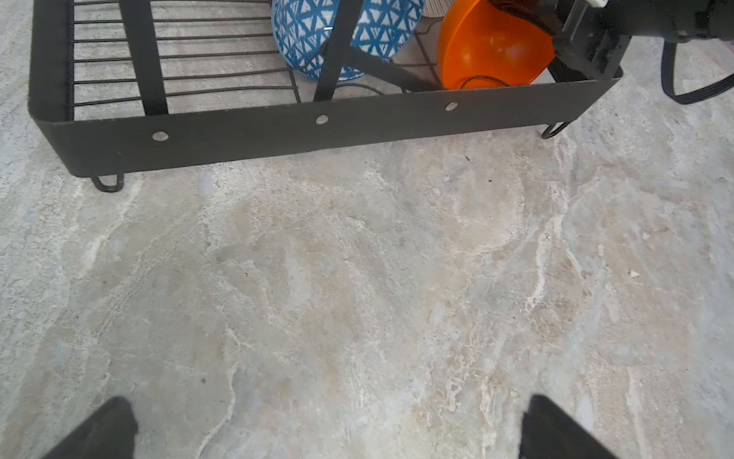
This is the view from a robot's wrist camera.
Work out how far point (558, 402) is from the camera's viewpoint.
11.4 inches.
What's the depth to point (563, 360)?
11.9 inches.
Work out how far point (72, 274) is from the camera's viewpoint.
8.8 inches.
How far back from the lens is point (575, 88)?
12.3 inches.
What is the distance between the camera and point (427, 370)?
10.6 inches.
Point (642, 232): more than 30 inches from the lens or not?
No.
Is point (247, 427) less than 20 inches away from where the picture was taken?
Yes.
